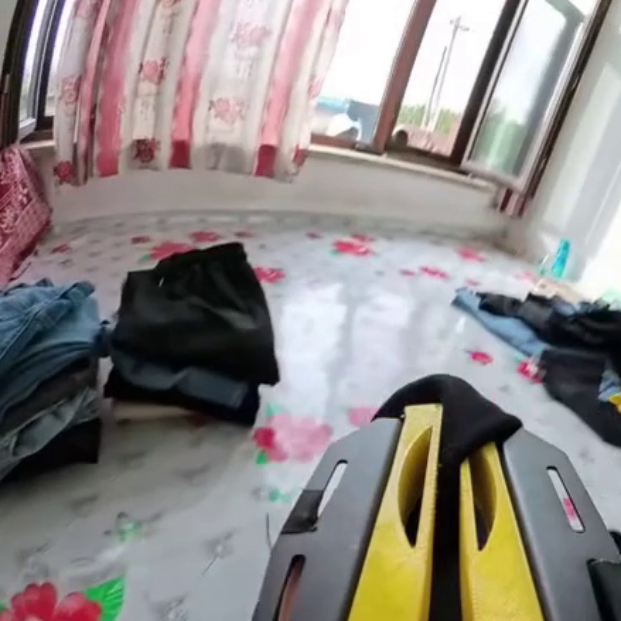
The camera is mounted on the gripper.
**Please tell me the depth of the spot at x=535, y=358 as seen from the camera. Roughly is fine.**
1.0 m.

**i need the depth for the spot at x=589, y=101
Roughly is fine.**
1.9 m.

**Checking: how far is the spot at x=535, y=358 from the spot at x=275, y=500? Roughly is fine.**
0.9 m.

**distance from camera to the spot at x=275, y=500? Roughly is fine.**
0.6 m.

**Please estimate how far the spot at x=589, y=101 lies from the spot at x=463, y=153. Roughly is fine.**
0.9 m.

